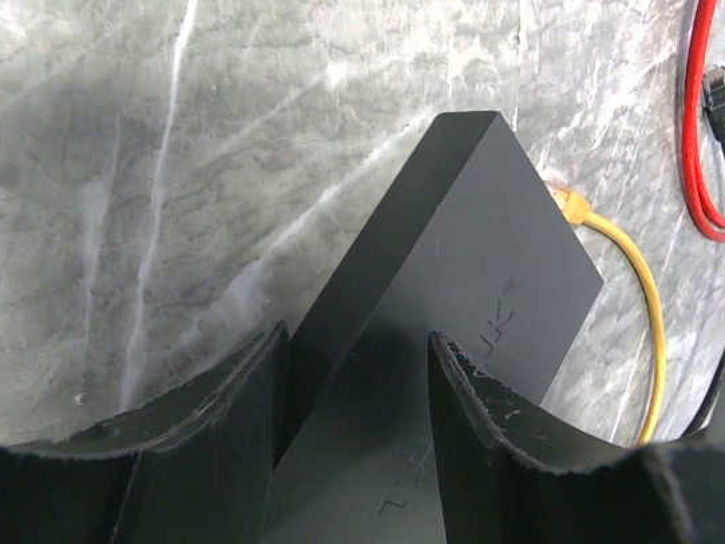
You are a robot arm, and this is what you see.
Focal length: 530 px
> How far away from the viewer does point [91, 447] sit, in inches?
About 2.7 in.
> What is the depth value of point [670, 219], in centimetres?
29.5 cm or so.
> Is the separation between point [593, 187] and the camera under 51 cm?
Yes.
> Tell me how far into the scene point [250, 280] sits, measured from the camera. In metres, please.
That's 0.146 m.
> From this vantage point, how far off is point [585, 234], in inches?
Roughly 9.6 in.
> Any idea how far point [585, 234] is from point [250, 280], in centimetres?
Estimated: 16.8 cm.
